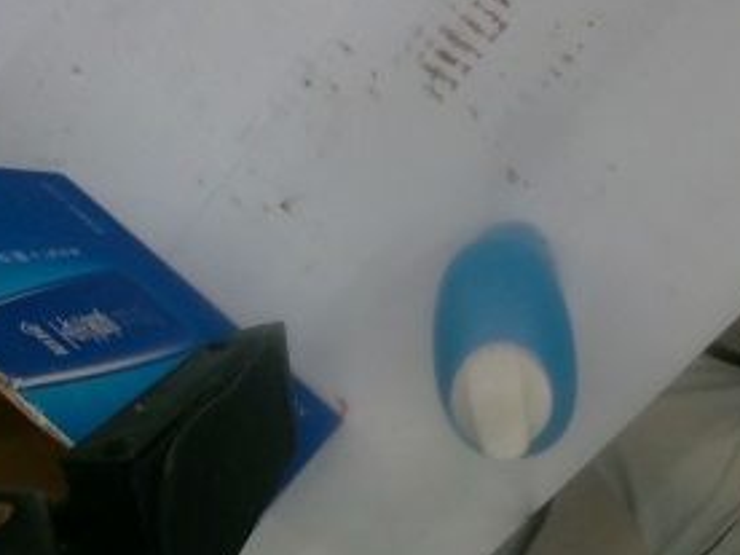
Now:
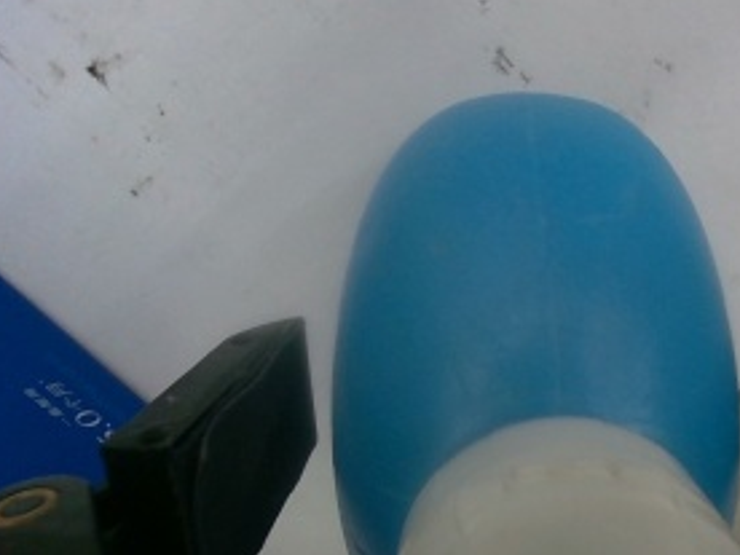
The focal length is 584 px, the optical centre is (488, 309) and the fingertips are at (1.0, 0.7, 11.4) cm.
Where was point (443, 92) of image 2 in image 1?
[478, 197]
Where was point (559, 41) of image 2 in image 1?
[544, 161]
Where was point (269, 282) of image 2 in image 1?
[383, 319]
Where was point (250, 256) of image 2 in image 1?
[371, 303]
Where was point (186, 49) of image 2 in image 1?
[333, 189]
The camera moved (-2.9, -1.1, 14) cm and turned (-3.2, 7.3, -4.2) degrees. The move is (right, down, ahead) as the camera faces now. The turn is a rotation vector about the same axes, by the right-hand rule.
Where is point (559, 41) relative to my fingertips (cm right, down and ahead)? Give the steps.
Same point in image 1: (544, 161)
Lens distortion: small
With the camera's turn undone = (544, 161) rotated by (3.2, -7.3, 4.2) degrees = (482, 128)
Parallax in y = 128 − 41 = 87 px
Pixels from centre = 128 − 309 = -181 px
Depth = (focal length × move down − pixels from centre × move ahead) ÷ parallax = (584 × (-1.1) − (-181) × 14) ÷ 87 = (-642.4 − (-2534)) ÷ 87 = 1891.6 ÷ 87 = 21.7 cm
Right of the camera = (x − centre x) × depth ÷ focal length = (559 − 488) × 21.7 ÷ 584 = 2.6 cm
Down from the camera = (y − centre y) × depth ÷ focal length = (41 − 309) × 21.7 ÷ 584 = -10.0 cm
Offset = (right, down, depth) − fingertips = (2.6, -10.0, 21.7) − (1.0, 0.7, 11.4) = (1.6, -10.7, 10.3) cm
Would closing now pinch that exact spot? no
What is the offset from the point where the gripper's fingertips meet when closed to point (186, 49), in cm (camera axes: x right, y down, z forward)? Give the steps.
Same point in image 1: (333, 189)
Lens distortion: small
With the camera's turn undone = (333, 189) rotated by (3.2, -7.3, 4.2) degrees = (258, 134)
Parallax in y = 134 − 49 = 85 px
Pixels from centre = 134 − 309 = -175 px
Depth = (focal length × move down − pixels from centre × move ahead) ÷ parallax = (584 × (-1.1) − (-175) × 14) ÷ 85 = (-642.4 − (-2450)) ÷ 85 = 1807.6 ÷ 85 = 21.3 cm
Right of the camera = (x − centre x) × depth ÷ focal length = (186 − 488) × 21.3 ÷ 584 = -11.0 cm
Down from the camera = (y − centre y) × depth ÷ focal length = (49 − 309) × 21.3 ÷ 584 = -9.5 cm
Offset = (right, down, depth) − fingertips = (-11.0, -9.5, 21.3) − (1.0, 0.7, 11.4) = (-12.0, -10.2, 9.9) cm
Would closing now pinch that exact spot? no
